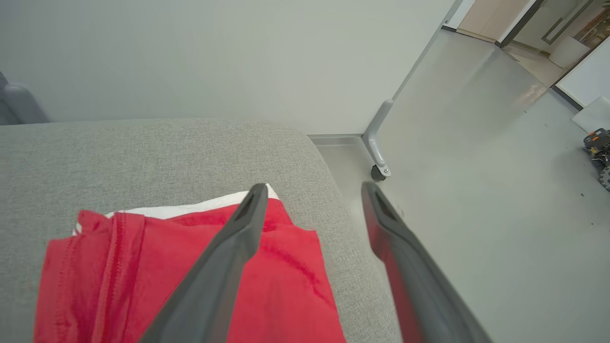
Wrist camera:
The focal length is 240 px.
[request] Can you tell if the pale floor at (476, 190) is more than 400 millimeters away from the camera?
1) No
2) Yes
[reply] 2) Yes
[request] Can you tell if the red cloth at (167, 266) is more than 80 millimeters away from the camera?
1) Yes
2) No
[reply] 1) Yes
[request] Can you tell if pixel (50, 219) is more than 400 millimeters away from the camera?
1) Yes
2) No
[reply] 2) No
[request] Can you tell if pixel (82, 69) is more than 1000 millimeters away from the camera?
1) No
2) Yes
[reply] 1) No
[request] Can you tell if pixel (98, 17) is more than 200 millimeters away from the camera?
1) No
2) Yes
[reply] 2) Yes
[request] Can you tell if pixel (303, 149) is more than 200 millimeters away from the camera?
1) Yes
2) No
[reply] 1) Yes
